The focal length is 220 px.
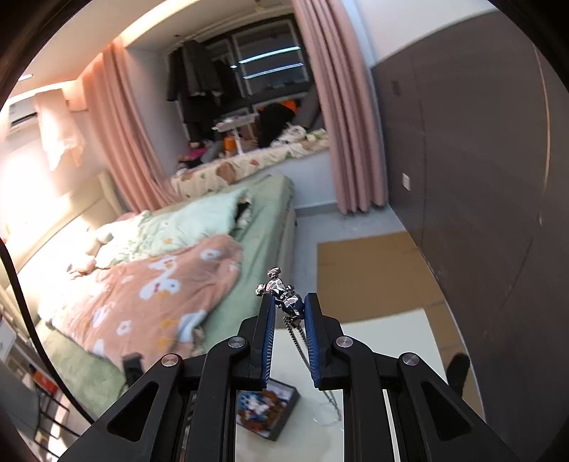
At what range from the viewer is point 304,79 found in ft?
6.645

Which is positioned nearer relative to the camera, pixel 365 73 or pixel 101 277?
pixel 101 277

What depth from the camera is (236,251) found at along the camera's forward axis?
852 millimetres

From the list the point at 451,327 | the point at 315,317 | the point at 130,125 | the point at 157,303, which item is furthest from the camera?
the point at 130,125

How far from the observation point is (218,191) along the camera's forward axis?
1845mm

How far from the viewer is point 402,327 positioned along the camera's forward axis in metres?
0.426

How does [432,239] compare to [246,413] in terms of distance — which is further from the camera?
[432,239]

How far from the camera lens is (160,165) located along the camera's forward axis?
174.3cm

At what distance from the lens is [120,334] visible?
49.4cm

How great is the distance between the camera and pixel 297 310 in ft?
0.370

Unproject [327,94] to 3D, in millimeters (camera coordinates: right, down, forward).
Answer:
(273, -1022, 1220)

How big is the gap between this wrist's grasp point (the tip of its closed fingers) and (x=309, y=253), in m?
1.386

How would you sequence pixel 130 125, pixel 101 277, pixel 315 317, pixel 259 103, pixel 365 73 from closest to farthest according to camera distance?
pixel 315 317 → pixel 101 277 → pixel 365 73 → pixel 130 125 → pixel 259 103

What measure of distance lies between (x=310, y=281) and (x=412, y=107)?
1.156 metres

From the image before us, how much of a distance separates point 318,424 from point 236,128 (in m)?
1.984

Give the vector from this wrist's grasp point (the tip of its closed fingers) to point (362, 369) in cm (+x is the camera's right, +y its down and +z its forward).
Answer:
(2.4, 0.6, -6.6)

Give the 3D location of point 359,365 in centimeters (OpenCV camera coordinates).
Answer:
(2.5, 4.2, 6.5)

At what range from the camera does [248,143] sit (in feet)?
6.924

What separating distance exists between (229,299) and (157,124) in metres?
2.139

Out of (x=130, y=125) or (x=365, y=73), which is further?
(x=130, y=125)

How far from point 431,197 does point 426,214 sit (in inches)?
5.02

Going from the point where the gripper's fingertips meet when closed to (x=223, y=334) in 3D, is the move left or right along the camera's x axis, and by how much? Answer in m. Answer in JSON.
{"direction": "left", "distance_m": 0.175}

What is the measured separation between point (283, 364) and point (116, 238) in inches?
56.56

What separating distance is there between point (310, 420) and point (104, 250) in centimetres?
153.6

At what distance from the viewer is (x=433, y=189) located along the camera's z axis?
90.0 centimetres

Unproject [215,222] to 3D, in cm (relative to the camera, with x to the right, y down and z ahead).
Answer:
(-33.0, -10.1, 96.3)

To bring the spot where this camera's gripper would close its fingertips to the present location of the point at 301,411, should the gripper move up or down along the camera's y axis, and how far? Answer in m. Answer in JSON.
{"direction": "down", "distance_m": 0.286}
